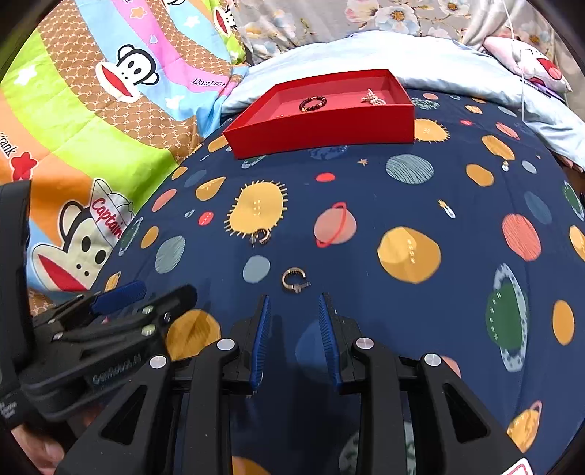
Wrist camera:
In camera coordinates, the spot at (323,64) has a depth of 48.1 cm.
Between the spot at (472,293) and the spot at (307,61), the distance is 82.9 cm.
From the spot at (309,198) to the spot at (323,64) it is 54.0 cm.
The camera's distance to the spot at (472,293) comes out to 11.3 cm.
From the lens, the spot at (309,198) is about 21.1 cm away.
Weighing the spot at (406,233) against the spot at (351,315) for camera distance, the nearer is the spot at (351,315).
